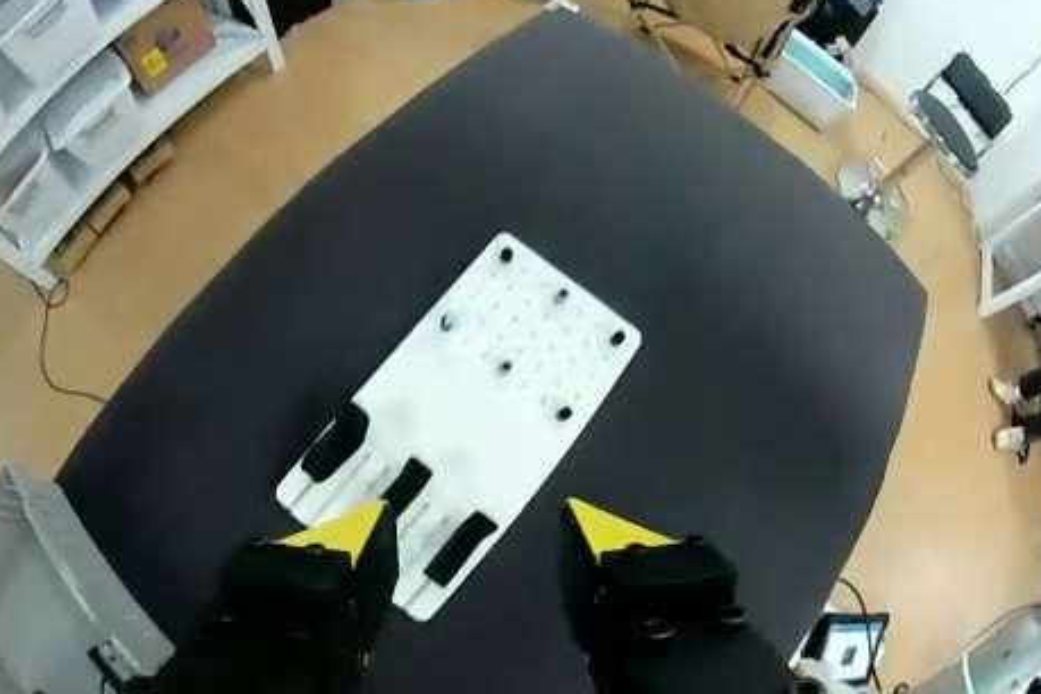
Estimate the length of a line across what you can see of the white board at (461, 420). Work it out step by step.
Physical span ≈ 16.0 cm
Edges: (388, 356), (539, 487)
Apparent span = √((539 − 388)² + (487 − 356)²) = 200 px
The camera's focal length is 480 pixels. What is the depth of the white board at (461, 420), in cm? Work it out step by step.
Distance = focal length × physical span / apparent span = 480 × 16.0 / 200 = 38.4 cm
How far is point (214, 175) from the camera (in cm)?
128.8
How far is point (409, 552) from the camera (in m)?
0.338
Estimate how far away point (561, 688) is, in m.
0.313
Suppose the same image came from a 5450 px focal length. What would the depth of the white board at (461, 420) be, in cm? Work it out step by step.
Distance = focal length × physical span / apparent span = 5450 × 16.0 / 200 = 436.0 cm
